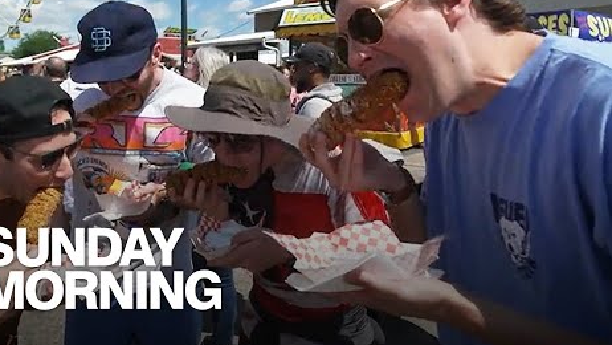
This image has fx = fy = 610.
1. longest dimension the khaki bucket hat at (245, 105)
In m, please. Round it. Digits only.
0.3
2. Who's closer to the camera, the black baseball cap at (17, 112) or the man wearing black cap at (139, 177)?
black baseball cap
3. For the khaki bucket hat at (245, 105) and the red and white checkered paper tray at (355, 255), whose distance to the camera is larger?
khaki bucket hat
